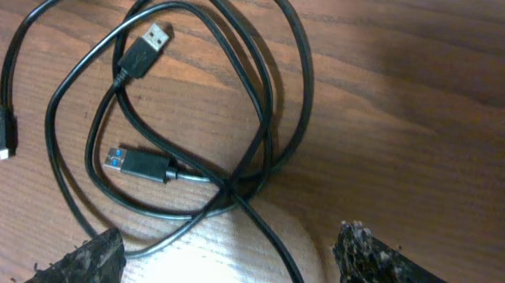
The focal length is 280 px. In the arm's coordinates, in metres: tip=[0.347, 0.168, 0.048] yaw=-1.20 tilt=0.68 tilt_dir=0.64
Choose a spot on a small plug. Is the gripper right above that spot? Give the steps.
Small plug: pixel (5, 138)
Where the gripper would land: (246, 244)
Offset right in the image ≈ -0.161 m
Offset up in the image ≈ 0.065 m
Image right, in the arm's axes = (cos(yaw), sin(yaw)) = (cos(-1.20), sin(-1.20)) = (0.362, -0.932)
Image up, in the arm's axes = (-sin(yaw), cos(yaw)) = (0.932, 0.362)
Move = offset right × image right + offset up × image up = -0.161 × (0.362, -0.932) + 0.065 × (0.932, 0.362) = (0.002, 0.174) m
Goal = tip + move = (0.347, 0.168) + (0.002, 0.174) = (0.349, 0.342) m
Length of the move = √(0.002² + 0.174²) = 0.174 m
Lined up (within 0.02 m)? 0.174 ≥ 0.02, so no
